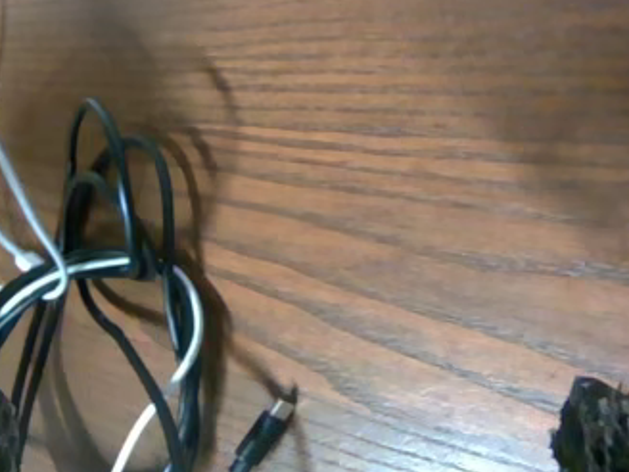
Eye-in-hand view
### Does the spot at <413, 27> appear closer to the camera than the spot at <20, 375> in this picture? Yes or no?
Yes.

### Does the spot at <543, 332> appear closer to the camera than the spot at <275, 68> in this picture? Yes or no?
Yes.

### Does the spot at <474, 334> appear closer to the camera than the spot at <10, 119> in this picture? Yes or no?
Yes.

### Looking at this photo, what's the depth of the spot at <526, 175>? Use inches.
Approximately 7.3 inches.

